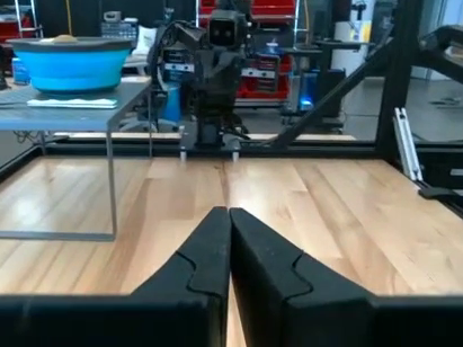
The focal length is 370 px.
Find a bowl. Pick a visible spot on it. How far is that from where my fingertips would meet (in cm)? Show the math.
Where the fingertips would meet: at (230, 227), depth: about 11.0 cm
Bowl: at (74, 68), depth: about 53.3 cm
Ahead = object depth - fingertip depth = 53.3 - 11.0 = 42.3 cm
Right of the fingertips: about -18.9 cm
Down from the fingertips: about -15.9 cm
Distance = sqrt(ahead^2 + right^2 + down^2) = sqrt(42.3^2 + (-18.9)^2 + (-15.9)^2) = 49.0 cm
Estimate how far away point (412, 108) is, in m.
4.465
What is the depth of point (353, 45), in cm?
353.6
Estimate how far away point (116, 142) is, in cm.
79.0
